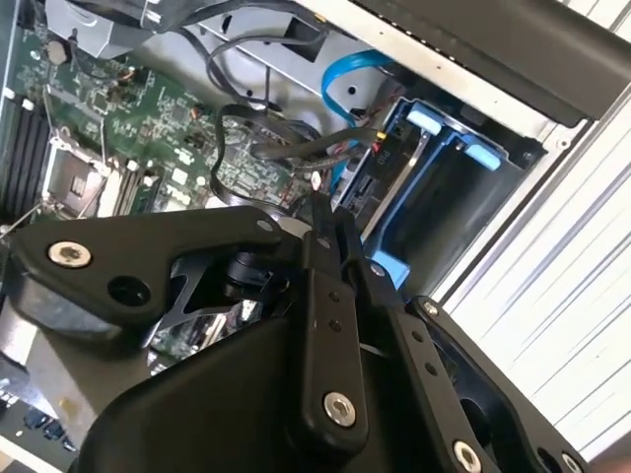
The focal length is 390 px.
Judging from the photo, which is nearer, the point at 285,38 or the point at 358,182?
the point at 358,182

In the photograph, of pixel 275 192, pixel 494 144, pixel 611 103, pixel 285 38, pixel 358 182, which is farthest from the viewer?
pixel 275 192

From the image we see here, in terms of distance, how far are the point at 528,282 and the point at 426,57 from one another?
27.0 centimetres

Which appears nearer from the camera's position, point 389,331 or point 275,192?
point 389,331

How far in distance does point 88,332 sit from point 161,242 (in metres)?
0.025

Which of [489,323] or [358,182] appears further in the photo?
[489,323]

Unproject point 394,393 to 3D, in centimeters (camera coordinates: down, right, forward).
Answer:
(3.3, 1.7, 8.2)

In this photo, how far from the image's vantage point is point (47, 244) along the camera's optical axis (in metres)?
0.070

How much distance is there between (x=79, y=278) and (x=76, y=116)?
0.379 metres

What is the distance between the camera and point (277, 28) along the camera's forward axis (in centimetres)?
23.6

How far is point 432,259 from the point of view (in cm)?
23.5

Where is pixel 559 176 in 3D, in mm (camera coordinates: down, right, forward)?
(-48, 204, 321)

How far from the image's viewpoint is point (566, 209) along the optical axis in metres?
0.326

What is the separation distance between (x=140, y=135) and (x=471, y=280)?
0.343m

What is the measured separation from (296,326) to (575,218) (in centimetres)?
33.2

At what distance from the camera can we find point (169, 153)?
1.201ft

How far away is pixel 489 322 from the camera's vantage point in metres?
0.377

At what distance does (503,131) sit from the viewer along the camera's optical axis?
176 mm

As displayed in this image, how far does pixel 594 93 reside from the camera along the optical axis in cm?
15.4

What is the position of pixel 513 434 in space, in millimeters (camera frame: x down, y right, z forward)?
(43, 43, 84)

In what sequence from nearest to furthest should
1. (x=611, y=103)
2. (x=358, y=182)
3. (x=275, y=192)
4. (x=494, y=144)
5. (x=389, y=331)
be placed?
(x=389, y=331), (x=611, y=103), (x=494, y=144), (x=358, y=182), (x=275, y=192)

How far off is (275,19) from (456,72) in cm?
12.6

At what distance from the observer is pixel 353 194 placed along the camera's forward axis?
20.7 centimetres
